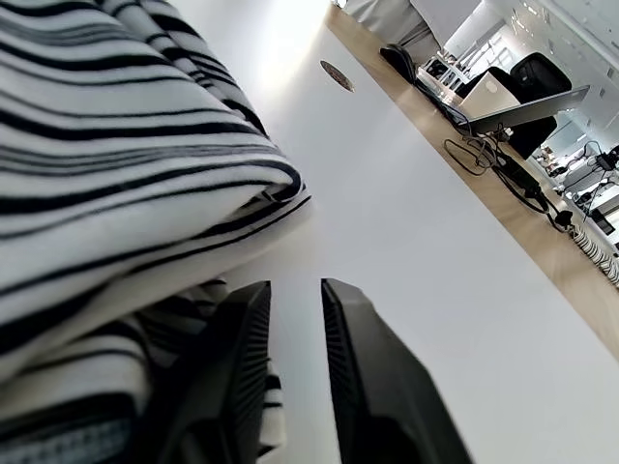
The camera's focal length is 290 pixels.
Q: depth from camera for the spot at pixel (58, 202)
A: 6.8 cm
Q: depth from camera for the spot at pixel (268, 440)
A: 8.1 cm
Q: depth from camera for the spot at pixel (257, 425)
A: 7.0 cm
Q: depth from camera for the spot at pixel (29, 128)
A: 7.5 cm
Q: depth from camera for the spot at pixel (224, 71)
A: 13.7 cm
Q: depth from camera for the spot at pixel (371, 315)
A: 7.5 cm
